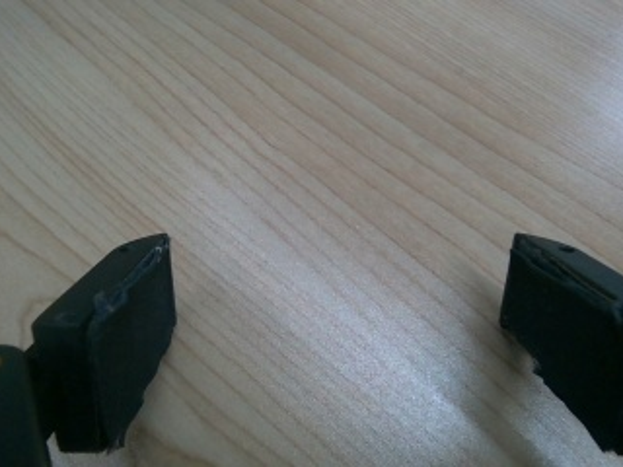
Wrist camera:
What is the true 3D distance from the point at (374,314) to the point at (590,384) (mm)?
=> 48 millimeters
If you measured straight from the point at (209,47) to the point at (289,104) with a ruler, what would you get (mm)?
=> Close to 40 millimeters.
What's the length of the vector from the point at (345,359) to the point at (232,253) (mm)?
=> Somewhere around 39 millimeters.
